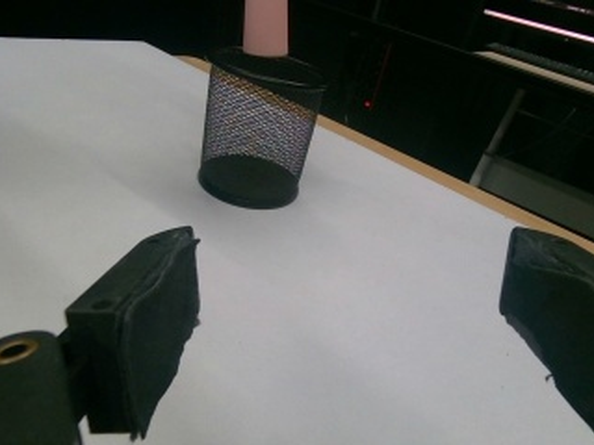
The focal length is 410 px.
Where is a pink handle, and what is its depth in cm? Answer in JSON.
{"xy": [266, 23], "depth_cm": 23.7}
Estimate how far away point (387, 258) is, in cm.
29.5
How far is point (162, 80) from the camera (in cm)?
51.2
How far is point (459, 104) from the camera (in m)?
1.655
